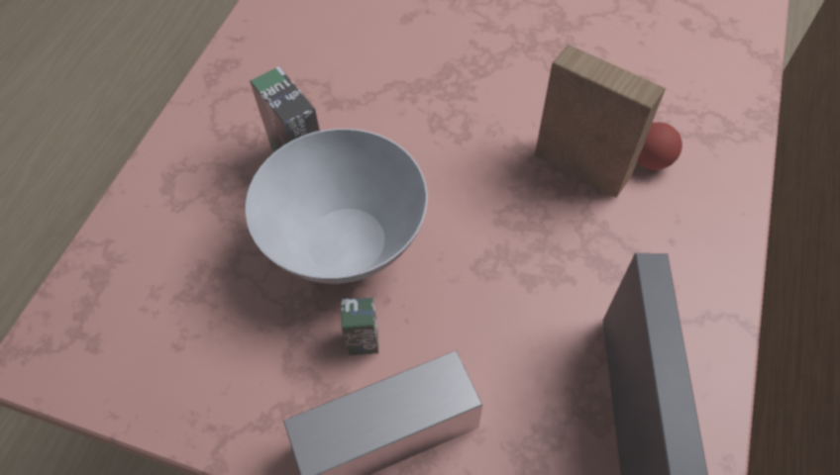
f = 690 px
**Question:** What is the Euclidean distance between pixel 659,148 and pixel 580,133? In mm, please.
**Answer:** 69

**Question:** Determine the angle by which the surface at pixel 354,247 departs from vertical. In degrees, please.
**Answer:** 90

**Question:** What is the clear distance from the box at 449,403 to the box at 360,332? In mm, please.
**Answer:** 38

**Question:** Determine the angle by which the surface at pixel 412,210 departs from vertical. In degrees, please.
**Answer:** 29

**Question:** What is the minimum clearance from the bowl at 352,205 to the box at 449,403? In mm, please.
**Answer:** 71

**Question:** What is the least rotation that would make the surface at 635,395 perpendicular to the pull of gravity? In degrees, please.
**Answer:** 90

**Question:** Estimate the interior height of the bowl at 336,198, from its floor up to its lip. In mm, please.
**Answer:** 59

